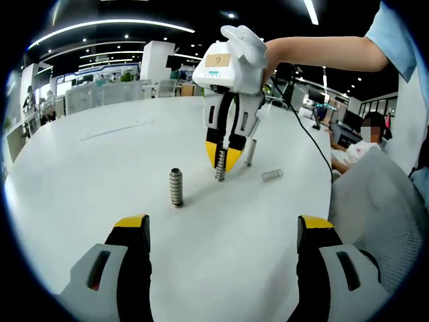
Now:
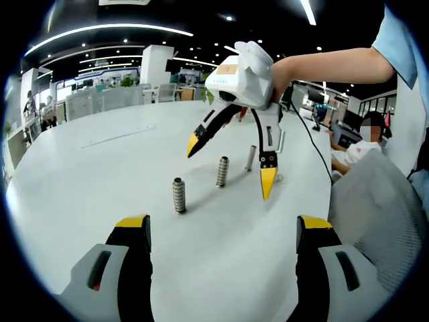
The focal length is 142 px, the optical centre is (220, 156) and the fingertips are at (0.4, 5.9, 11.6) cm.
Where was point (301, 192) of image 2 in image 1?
[301, 188]
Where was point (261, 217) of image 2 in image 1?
[260, 213]
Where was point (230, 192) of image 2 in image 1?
[229, 186]
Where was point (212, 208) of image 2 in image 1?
[210, 202]
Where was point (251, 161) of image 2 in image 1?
[251, 155]
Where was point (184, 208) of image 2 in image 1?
[181, 201]
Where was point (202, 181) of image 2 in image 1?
[201, 174]
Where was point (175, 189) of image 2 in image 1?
[173, 180]
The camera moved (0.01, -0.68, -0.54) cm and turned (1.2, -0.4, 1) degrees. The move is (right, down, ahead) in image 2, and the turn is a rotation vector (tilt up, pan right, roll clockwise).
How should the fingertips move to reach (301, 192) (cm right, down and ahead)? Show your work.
Same point in image 1: (301, 188)
Lens distortion: too large to triangulate
Depth: about 25.9 cm
Right of the camera: about 17.1 cm
Down from the camera: about 7.5 cm
Offset = (right, down, depth) - fingertips = (17.1, 7.5, 25.9) - (0.4, 5.9, 11.6) = (16.7, 1.6, 14.3) cm
Is that point where the fingertips would close? no
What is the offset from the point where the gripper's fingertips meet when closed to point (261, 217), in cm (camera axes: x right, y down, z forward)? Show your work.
Same point in image 1: (260, 213)
Lens distortion: small
Corrected for the turn = (260, 213) rotated by (-1.2, 0.4, -1) degrees = (262, 216)
Parallax in x = 262 - 261 = 1 px, too small to triangulate
Depth: about 19.8 cm
Right of the camera: about 6.4 cm
Down from the camera: about 9.2 cm
Offset = (right, down, depth) - fingertips = (6.4, 9.2, 19.8) - (0.4, 5.9, 11.6) = (6.0, 3.3, 8.2) cm
Is that point where the fingertips would close? no
